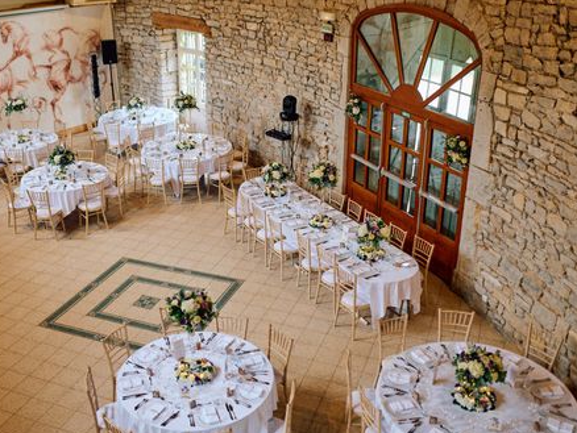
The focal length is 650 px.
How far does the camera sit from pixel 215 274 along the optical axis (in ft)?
32.2

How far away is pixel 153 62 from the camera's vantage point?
1514 centimetres

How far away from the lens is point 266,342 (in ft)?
27.1

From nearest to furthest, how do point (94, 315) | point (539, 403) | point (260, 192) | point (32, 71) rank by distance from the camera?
point (539, 403) → point (94, 315) → point (260, 192) → point (32, 71)

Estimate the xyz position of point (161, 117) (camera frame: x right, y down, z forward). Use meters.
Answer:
(-2.83, -2.20, 14.35)

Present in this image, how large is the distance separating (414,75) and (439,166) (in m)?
1.38

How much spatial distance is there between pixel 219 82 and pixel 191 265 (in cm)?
520

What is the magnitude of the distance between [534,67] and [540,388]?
3.40 meters

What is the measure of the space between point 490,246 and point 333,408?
120 inches

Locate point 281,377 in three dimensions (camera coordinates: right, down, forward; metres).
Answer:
(-0.08, 1.73, 7.05)

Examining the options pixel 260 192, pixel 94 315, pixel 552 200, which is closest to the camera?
pixel 552 200

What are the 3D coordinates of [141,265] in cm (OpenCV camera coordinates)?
(-229, 76, 1006)

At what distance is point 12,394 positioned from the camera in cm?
730

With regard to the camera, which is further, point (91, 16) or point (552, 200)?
point (91, 16)

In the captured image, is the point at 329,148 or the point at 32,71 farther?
the point at 32,71

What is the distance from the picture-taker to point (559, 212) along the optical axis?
7.27 meters

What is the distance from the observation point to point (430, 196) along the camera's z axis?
9.59 metres

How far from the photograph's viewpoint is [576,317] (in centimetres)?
722

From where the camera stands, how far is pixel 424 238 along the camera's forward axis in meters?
9.89

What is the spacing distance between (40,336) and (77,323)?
1.65ft

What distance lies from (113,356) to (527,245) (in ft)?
16.8

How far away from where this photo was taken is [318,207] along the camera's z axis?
10.3 metres

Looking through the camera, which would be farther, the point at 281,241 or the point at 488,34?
the point at 281,241
